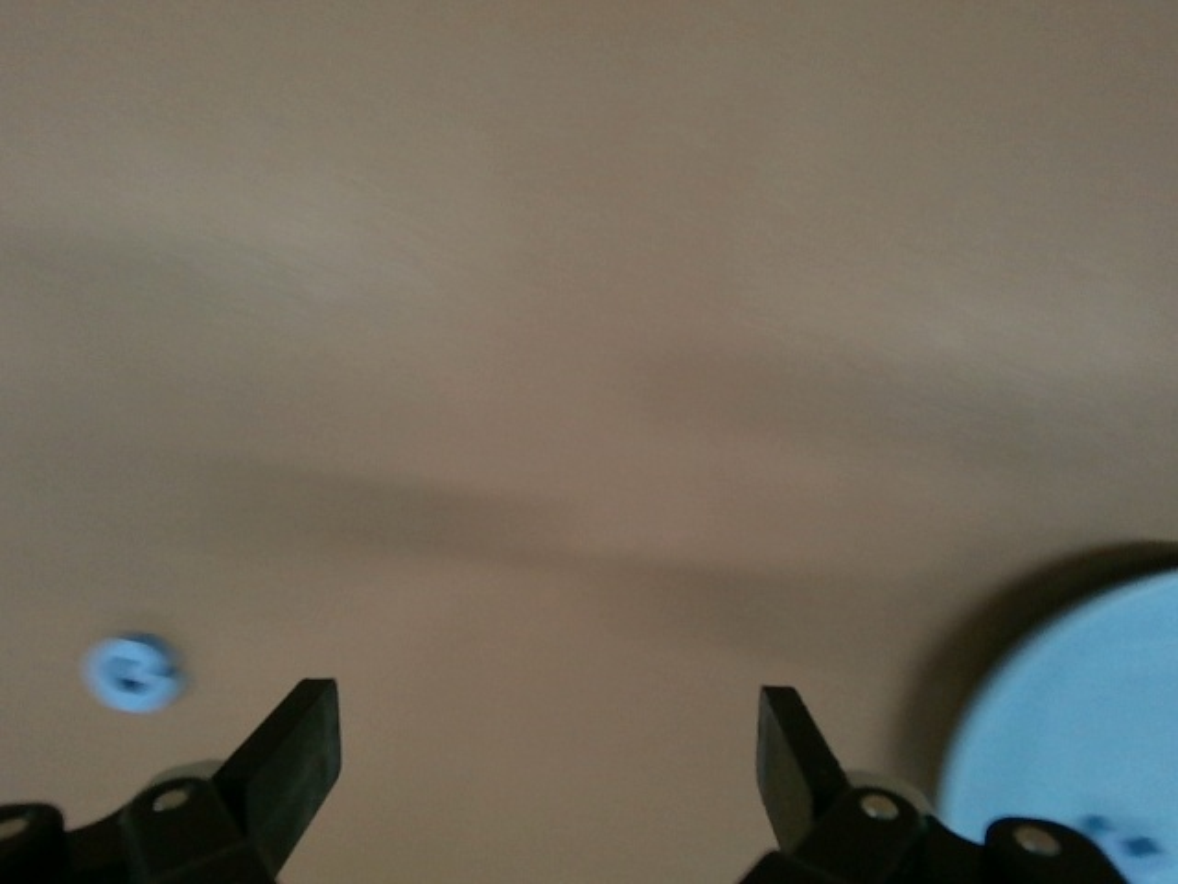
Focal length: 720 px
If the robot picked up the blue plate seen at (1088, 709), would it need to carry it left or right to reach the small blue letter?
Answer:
left
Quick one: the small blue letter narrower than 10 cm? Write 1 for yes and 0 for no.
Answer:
1
